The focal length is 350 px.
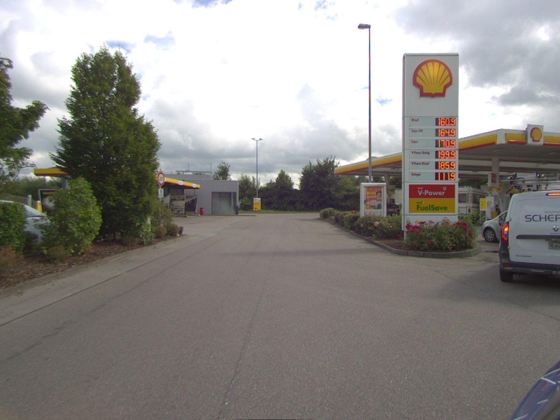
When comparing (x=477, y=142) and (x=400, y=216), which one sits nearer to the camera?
(x=400, y=216)

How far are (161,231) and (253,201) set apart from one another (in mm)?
46264

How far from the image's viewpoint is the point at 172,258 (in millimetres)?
9301

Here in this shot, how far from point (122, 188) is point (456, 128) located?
12.0m

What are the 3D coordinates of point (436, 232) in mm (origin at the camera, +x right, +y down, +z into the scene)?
(5116, 716, 11497)

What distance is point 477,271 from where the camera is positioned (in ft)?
26.8

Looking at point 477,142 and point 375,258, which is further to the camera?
point 477,142

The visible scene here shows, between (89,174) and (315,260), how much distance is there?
665cm

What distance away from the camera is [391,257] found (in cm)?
1046

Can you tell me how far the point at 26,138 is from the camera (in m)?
10.0

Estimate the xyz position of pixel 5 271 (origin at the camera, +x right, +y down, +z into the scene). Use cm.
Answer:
(-481, 104, 600)

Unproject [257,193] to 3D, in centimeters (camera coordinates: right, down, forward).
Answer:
(-415, -303, 6468)

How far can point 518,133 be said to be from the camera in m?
20.7

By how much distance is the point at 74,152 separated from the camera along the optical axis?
9.72 meters

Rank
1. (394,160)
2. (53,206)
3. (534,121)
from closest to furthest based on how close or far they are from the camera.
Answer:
(53,206)
(534,121)
(394,160)

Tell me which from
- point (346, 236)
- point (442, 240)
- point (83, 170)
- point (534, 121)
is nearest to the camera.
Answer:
point (83, 170)

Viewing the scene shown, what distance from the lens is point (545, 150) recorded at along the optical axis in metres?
25.1

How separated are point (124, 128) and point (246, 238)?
6.92m

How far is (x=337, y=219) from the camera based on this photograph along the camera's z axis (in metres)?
27.5

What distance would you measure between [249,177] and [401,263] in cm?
5643

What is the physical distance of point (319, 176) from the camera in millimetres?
63492

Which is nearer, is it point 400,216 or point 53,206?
point 53,206

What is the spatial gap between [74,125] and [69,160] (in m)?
0.99
